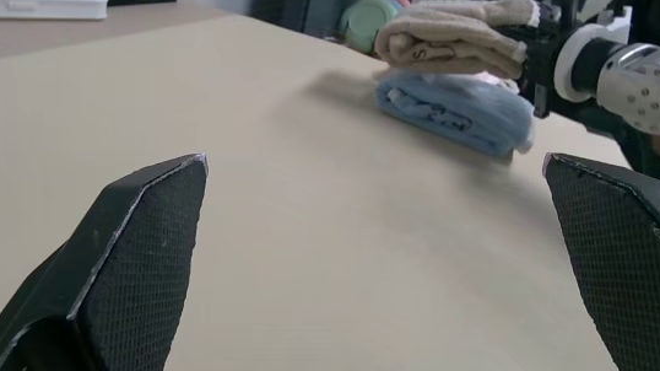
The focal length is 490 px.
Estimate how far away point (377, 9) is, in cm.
134.1
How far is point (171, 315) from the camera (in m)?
0.08
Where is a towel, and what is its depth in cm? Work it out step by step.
Position in the image: (463, 108)
Opposite edges: (385, 76), (534, 136)
Apparent size = sqrt((534 - 385)^2 + (136 - 76)^2) = 161 px
Actual size: about 16.2 cm
Depth = focal length * actual size / apparent size = 490 * 16.2 / 161 = 49.3 cm
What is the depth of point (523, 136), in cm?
46.4
